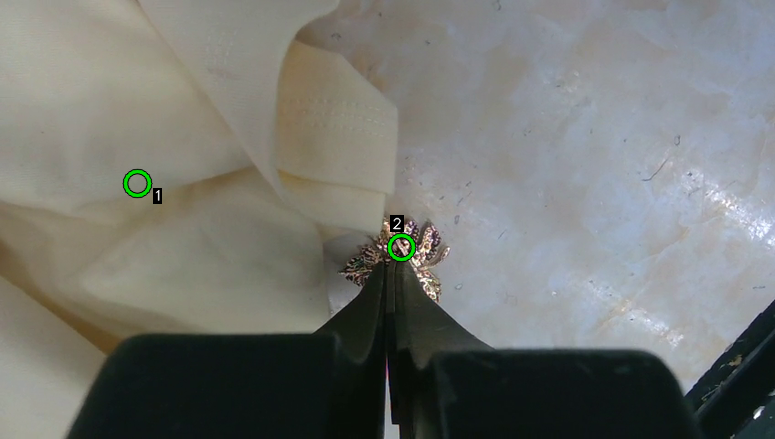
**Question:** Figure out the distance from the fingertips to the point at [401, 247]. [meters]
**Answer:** 0.010 m

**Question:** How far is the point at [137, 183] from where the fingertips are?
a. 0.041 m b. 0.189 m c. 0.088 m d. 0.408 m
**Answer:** c

